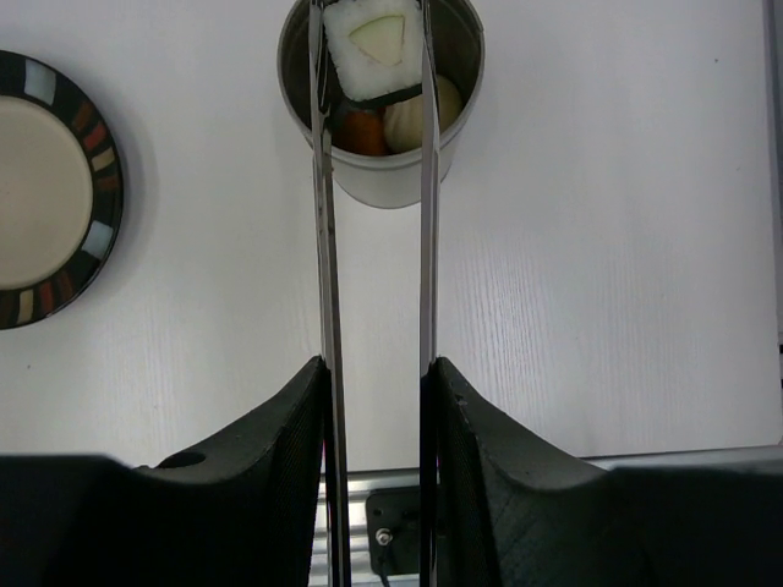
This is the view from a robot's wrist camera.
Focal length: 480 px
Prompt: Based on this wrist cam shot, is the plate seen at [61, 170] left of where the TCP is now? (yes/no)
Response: Yes

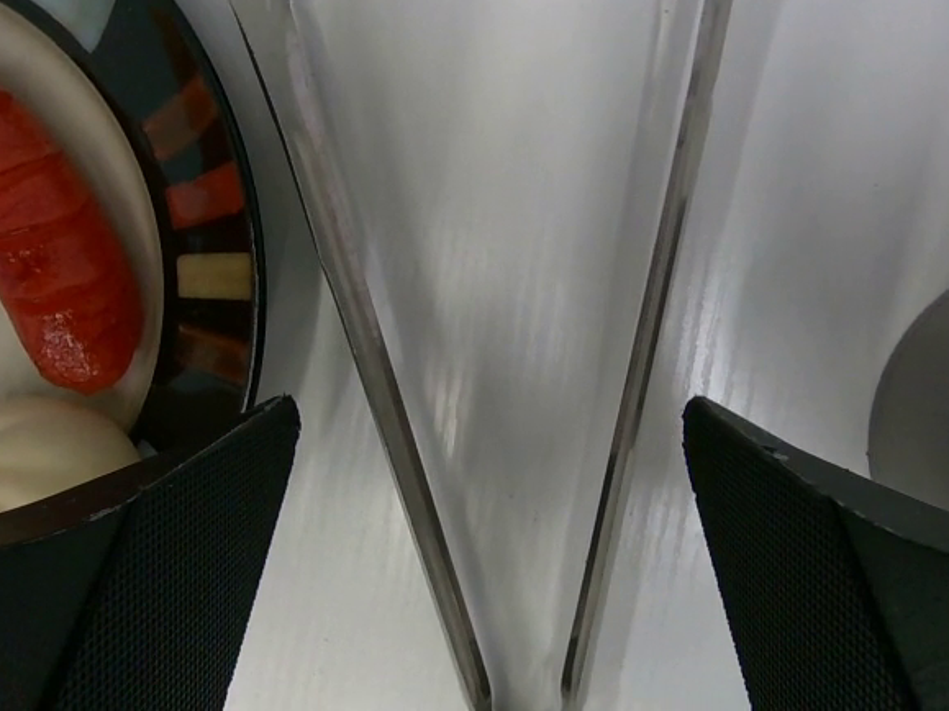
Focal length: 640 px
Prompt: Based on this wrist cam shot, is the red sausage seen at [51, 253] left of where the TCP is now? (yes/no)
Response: Yes

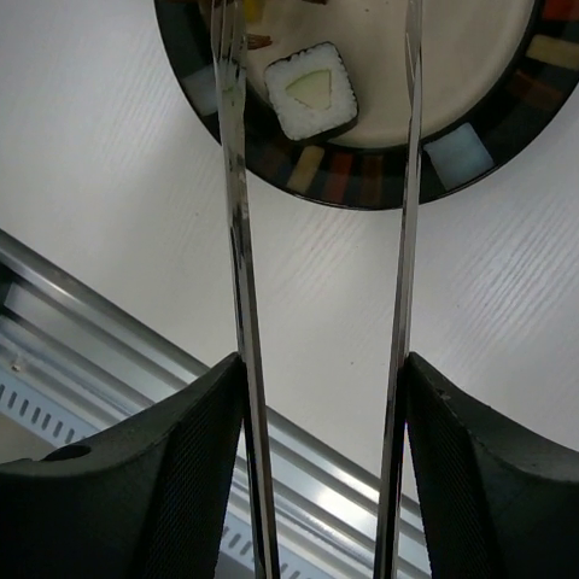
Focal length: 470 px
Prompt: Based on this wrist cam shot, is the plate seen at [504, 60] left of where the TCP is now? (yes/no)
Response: No

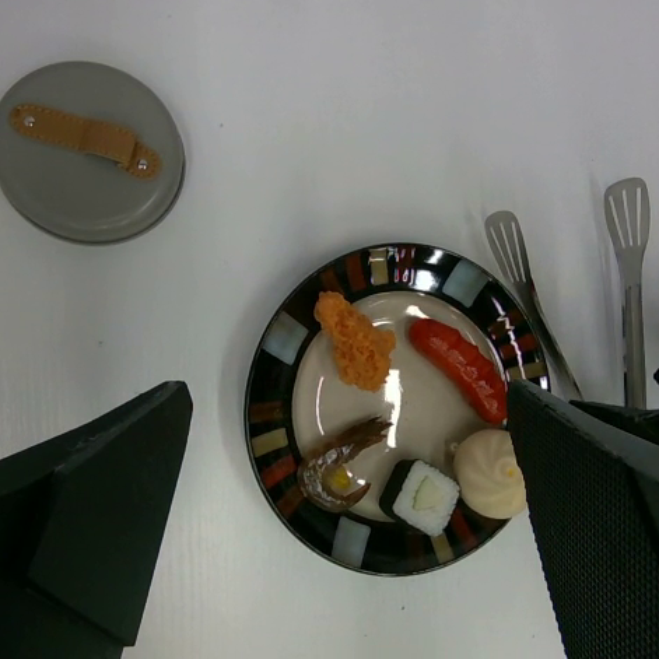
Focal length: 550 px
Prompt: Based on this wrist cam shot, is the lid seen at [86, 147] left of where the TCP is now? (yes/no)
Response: Yes

